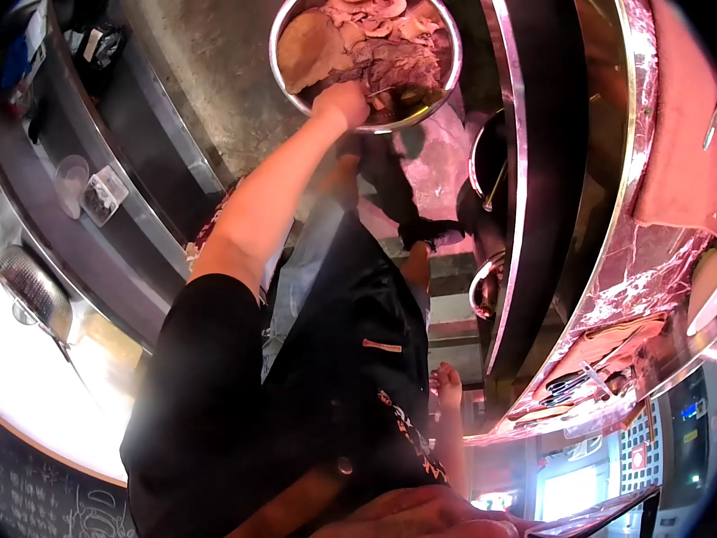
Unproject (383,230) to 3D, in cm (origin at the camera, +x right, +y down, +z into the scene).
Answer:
(11.4, -17.4, 122.5)

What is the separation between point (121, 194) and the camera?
1.762 feet

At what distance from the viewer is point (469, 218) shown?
41.85 inches

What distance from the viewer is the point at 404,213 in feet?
3.72

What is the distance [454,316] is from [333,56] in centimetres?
150.4

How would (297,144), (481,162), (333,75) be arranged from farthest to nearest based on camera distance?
(481,162)
(333,75)
(297,144)

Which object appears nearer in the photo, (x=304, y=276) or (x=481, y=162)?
(x=304, y=276)

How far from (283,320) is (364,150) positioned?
0.74 m

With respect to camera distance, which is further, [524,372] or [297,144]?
[524,372]

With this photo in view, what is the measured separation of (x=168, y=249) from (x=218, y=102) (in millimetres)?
577

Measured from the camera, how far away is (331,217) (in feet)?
1.85

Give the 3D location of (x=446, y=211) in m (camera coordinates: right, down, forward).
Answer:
(0.361, -0.235, 1.073)

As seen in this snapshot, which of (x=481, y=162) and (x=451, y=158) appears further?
(x=451, y=158)

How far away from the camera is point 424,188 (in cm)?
101.9

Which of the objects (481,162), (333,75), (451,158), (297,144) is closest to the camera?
(297,144)

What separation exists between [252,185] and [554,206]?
0.50m

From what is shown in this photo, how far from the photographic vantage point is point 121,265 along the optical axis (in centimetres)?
73.2

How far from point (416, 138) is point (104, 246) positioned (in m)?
1.23

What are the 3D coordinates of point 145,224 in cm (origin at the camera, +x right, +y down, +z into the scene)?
(-65.8, -14.6, 66.4)

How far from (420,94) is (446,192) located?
0.57 m

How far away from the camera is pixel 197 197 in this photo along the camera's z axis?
980 mm

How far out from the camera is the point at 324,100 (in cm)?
37.1

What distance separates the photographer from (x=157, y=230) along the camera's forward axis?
678 millimetres
